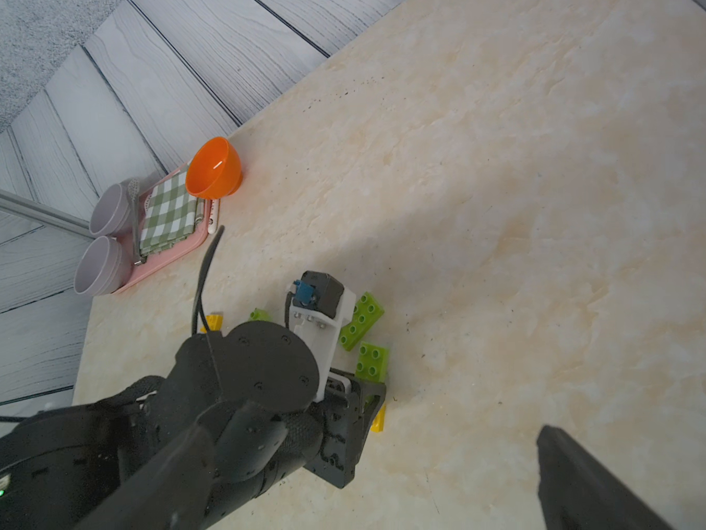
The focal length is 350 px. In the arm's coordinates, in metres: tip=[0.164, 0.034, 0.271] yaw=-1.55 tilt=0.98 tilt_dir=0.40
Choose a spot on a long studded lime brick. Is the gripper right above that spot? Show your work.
Long studded lime brick: at (369, 311)
Going straight down, the gripper lands at: (524, 415)
Error right in the picture ~ -0.150 m
Error up in the picture ~ 0.097 m
Picture right, in the arm's axes = (cos(yaw), sin(yaw)) = (cos(-1.55), sin(-1.55)) = (0.021, -1.000)
Picture up, in the arm's axes = (-sin(yaw), cos(yaw)) = (1.000, 0.021)
Move = error right * picture right + error up * picture up = -0.150 * (0.021, -1.000) + 0.097 * (1.000, 0.021) = (0.094, 0.152) m
Goal = tip + move = (0.164, 0.034) + (0.094, 0.152) = (0.258, 0.186) m
Length of the move = sqrt(0.094**2 + 0.152**2) = 0.179 m
Lined up (within 0.02 m)? 0.179 >= 0.02, so no
